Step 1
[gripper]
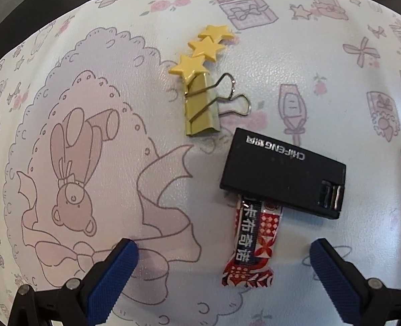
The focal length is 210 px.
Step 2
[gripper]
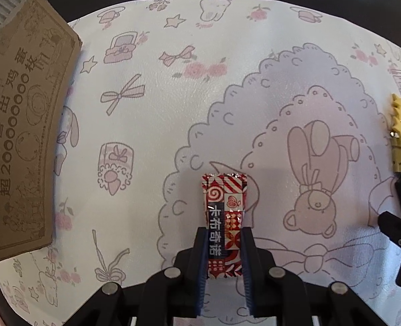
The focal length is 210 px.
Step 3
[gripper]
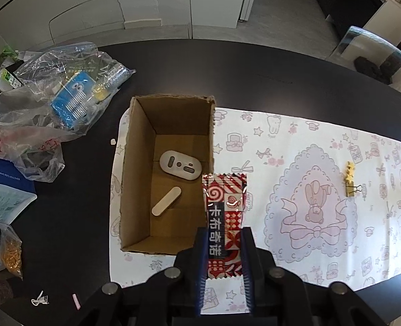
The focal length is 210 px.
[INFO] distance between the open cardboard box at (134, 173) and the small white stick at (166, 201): 3.7 in
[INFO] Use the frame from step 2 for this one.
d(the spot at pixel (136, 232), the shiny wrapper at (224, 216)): 2.5 in
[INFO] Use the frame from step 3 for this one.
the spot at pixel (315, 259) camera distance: 13.0 in
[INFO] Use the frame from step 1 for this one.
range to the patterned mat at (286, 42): 4.6 in
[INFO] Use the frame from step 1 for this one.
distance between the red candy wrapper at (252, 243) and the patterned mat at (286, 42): 5.2 in
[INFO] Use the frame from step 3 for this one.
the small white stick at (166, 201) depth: 13.5 in
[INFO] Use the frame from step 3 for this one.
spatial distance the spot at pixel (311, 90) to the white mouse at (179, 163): 13.8 in
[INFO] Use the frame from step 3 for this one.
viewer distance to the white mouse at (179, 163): 13.9 in
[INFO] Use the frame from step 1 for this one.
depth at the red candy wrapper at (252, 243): 3.8 in
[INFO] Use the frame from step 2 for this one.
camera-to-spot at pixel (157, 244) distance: 5.1 in
